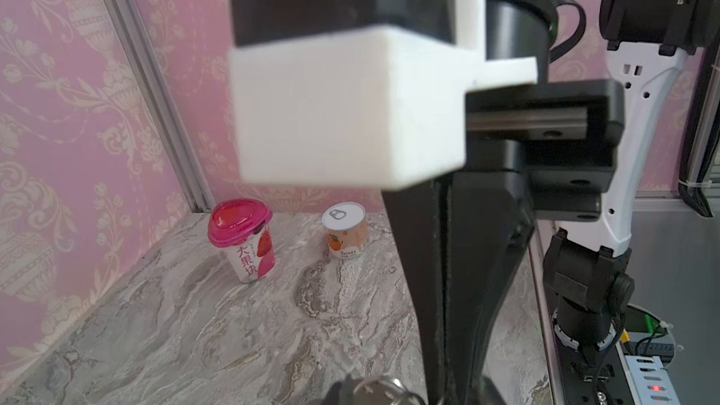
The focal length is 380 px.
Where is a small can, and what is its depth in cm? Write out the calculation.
Location: (346, 217)
Edge pixels: (326, 235), (367, 225)
Size in pixels = √((367 − 326)² + (235 − 225)²) = 42 px
Physical size ≈ 6.9 cm
Depth = focal length × physical size ÷ size in pixels = 380 × 6.9 ÷ 42 = 62.4 cm
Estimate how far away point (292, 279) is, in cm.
63.7
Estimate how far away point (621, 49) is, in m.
0.36
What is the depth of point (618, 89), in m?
0.11
